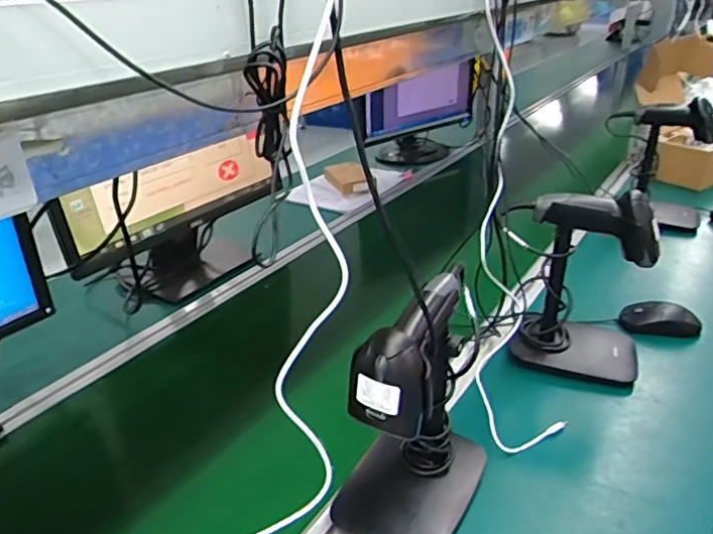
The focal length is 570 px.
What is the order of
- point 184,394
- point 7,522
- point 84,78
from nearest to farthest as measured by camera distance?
point 84,78 → point 7,522 → point 184,394

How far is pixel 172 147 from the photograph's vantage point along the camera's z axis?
52.7 centimetres

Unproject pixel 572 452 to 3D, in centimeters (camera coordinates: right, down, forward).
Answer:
(25.1, 21.6, 65.8)

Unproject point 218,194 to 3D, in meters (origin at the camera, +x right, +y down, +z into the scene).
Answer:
(-0.260, -0.135, 1.078)

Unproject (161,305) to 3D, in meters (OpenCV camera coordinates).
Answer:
(-0.336, 0.067, 0.984)

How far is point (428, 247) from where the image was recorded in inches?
58.80

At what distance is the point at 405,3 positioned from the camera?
0.656 metres

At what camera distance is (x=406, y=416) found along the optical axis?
1.536 feet

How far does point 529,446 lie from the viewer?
2.180ft

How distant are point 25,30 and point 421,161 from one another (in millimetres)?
1459

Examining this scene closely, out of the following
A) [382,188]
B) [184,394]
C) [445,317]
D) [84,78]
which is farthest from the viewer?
[382,188]

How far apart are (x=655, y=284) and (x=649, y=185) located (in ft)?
1.334

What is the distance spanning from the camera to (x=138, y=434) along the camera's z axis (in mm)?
1006

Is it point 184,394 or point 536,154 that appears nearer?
point 184,394

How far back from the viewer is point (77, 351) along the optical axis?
89.3 cm

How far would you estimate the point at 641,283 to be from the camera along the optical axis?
94.7 cm

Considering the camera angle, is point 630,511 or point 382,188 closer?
point 630,511

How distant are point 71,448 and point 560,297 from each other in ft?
2.671

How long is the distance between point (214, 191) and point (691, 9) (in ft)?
5.443

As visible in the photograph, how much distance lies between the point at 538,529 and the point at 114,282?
83.8 centimetres

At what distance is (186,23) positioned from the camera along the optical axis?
32.5cm

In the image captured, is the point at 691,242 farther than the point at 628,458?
Yes

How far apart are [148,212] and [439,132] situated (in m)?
1.027
